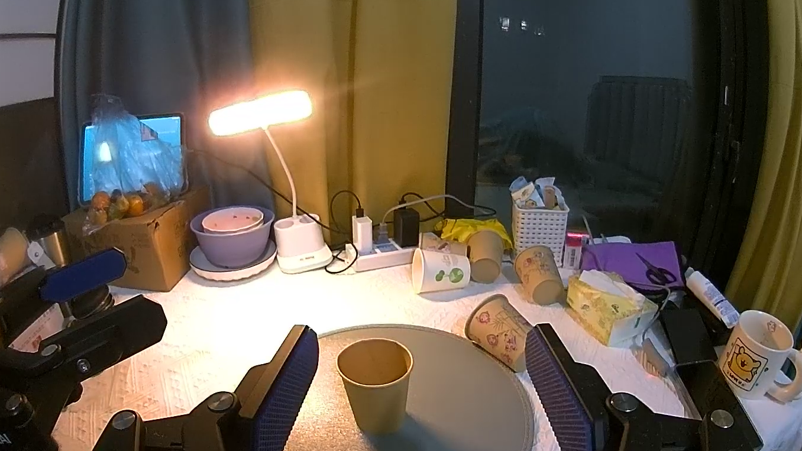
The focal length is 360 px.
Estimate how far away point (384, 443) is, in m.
0.306
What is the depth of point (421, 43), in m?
0.603
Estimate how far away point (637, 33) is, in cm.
83.6
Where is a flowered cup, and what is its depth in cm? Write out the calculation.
Position in the image: (497, 330)
Edges: (489, 353), (518, 312)
Size in the image = sqrt((518 - 489)**2 + (353 - 312)**2) = 50 px
Real size ~ 6.0 cm
Depth = focal length * real size / size in the image = 360 * 6.0 / 50 = 43.2 cm
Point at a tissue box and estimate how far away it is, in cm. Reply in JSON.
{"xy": [604, 306], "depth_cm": 44.4}
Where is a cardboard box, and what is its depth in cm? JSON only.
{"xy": [148, 241], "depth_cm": 47.1}
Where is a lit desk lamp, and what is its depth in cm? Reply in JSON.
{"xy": [261, 114], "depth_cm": 46.9}
